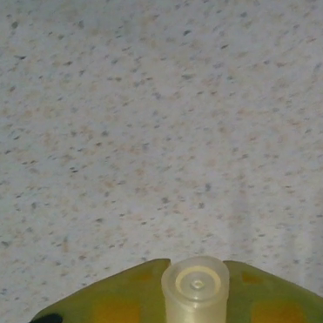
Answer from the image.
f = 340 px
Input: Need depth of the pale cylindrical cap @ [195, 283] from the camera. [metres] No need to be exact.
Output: 0.08 metres.
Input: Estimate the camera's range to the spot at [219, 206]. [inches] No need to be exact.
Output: 8 inches.
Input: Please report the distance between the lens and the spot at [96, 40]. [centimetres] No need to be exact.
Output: 19 centimetres.
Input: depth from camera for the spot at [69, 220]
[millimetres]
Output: 196 millimetres.
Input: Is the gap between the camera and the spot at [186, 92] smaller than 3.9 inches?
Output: No.
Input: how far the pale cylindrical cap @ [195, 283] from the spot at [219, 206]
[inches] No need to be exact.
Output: 5 inches.
